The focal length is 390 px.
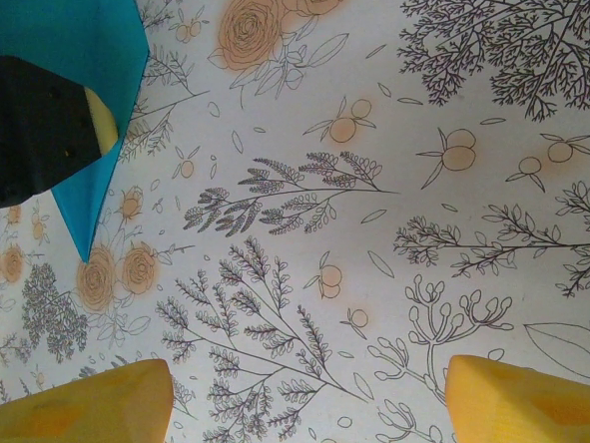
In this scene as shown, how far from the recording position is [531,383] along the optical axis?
72 millimetres

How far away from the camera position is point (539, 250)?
12.2 cm

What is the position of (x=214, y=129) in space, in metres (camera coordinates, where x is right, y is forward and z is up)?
(-0.041, 0.199, 0.047)

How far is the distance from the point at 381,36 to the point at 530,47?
0.054m

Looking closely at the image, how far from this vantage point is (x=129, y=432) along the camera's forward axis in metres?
0.072

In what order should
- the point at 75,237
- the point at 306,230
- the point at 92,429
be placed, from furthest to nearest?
the point at 75,237 > the point at 306,230 > the point at 92,429

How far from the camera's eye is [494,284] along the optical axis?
128 mm

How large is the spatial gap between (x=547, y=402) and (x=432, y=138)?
9.7 cm

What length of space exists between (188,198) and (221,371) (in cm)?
8.9

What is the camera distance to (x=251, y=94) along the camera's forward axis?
188 mm

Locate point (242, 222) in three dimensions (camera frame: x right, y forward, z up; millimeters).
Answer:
(-25, 185, -1)

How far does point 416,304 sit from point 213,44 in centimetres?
16.3

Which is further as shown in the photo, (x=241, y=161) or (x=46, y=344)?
(x=46, y=344)

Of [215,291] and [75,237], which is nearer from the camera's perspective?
[215,291]

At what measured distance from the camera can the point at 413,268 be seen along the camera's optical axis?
14.2 centimetres

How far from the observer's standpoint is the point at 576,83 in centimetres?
12.0

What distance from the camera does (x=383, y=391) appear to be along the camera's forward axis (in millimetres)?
144

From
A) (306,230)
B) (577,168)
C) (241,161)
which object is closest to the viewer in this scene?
(577,168)

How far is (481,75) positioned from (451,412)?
0.362 feet

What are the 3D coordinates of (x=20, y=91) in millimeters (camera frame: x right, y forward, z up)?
(-121, 174, 57)

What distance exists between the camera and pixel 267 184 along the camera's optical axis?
7.07 inches

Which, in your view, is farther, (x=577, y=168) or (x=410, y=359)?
(x=410, y=359)

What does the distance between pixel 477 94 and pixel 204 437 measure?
0.631ft
